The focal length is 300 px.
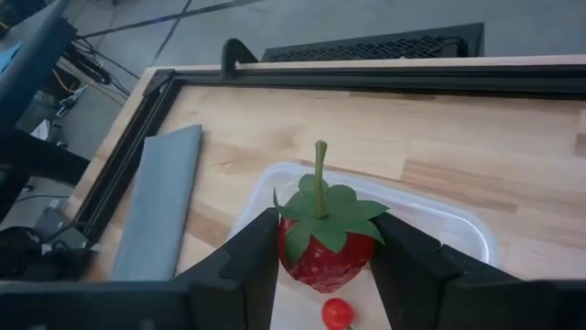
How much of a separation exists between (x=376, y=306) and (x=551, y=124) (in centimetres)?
20.6

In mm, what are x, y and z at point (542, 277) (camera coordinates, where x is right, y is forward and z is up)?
(172, 205, -77)

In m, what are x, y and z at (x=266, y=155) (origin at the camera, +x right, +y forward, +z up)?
(-0.035, 0.379, 0.014)

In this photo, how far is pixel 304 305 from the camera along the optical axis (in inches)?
10.92

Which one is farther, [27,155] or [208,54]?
[208,54]

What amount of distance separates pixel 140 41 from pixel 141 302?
3.71 metres

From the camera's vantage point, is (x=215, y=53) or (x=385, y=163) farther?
(x=215, y=53)

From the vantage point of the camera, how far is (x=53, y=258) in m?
0.45

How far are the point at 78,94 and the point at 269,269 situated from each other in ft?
13.63

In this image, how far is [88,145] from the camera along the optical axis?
8.688 feet

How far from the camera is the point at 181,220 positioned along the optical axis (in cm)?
39.5

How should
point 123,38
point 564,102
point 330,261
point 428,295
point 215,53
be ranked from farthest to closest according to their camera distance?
point 123,38
point 215,53
point 564,102
point 330,261
point 428,295

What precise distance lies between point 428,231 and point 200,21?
2863 mm

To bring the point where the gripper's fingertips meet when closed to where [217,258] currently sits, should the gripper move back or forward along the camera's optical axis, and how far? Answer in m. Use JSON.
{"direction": "back", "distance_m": 0.041}

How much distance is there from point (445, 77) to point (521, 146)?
0.09 metres

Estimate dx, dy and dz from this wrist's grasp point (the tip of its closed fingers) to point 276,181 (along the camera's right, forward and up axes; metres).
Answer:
(-0.025, 0.143, 0.006)

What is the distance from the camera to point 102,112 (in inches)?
110.37

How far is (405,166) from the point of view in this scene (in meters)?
0.28

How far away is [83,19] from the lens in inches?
176.69

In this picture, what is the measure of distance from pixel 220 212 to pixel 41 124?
3.77 m

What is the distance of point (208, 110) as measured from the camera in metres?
0.48

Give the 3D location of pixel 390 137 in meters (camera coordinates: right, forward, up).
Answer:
(0.098, 0.305, 0.029)

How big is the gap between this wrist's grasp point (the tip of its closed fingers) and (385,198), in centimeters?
18.9

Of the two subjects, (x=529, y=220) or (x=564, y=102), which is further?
(x=564, y=102)

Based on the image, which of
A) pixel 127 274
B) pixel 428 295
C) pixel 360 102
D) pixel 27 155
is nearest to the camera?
pixel 428 295

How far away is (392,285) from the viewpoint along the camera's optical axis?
81 mm

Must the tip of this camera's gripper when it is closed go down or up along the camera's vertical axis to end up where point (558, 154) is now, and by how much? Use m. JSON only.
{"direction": "up", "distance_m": 0.028}
